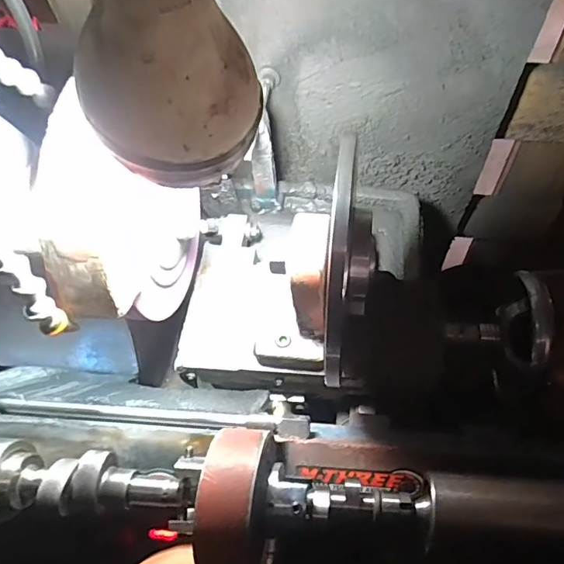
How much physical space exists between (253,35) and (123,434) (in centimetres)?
41.7

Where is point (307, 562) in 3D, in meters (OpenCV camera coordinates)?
(0.042, 0.431, 0.721)

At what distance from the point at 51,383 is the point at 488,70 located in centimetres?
53.3

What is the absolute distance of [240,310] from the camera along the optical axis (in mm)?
473

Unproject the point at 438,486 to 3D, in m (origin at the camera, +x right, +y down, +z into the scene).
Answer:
(0.092, 0.120, 0.267)

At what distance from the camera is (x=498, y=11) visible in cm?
46.0

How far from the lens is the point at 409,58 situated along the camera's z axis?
521 mm

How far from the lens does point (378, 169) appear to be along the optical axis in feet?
2.182

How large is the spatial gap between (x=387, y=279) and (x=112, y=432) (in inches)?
10.85

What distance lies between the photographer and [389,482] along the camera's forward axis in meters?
0.326

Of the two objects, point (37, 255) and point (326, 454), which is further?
point (326, 454)

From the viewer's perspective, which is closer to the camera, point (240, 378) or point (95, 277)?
point (95, 277)

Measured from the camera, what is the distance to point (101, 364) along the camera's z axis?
1.659 ft

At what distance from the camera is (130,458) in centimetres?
35.7

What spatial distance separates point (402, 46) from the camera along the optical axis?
1.675ft

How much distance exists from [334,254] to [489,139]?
16.58 inches

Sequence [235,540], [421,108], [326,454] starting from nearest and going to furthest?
1. [235,540]
2. [326,454]
3. [421,108]

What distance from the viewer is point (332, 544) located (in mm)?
723

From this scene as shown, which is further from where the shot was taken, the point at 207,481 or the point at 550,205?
the point at 550,205

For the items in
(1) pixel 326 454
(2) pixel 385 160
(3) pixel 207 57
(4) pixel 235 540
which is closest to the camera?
(3) pixel 207 57

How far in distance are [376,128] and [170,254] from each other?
33.6cm

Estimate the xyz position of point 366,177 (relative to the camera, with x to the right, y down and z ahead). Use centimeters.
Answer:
(12.2, -14.5, 68.0)

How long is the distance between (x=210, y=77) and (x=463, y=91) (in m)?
0.437
